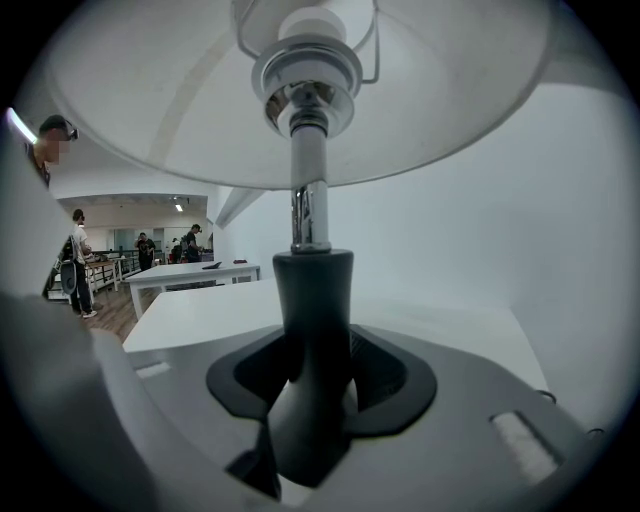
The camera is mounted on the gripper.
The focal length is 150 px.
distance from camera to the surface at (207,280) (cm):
90
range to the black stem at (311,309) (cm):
7
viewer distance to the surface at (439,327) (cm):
22
